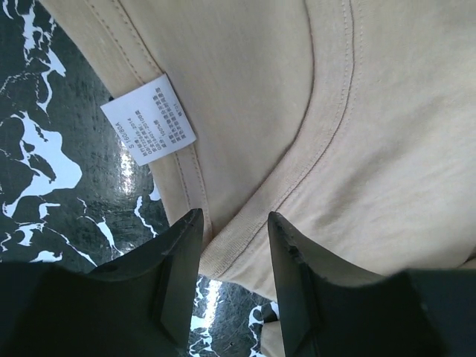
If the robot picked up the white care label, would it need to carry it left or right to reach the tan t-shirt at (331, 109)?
right
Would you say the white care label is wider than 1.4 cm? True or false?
true
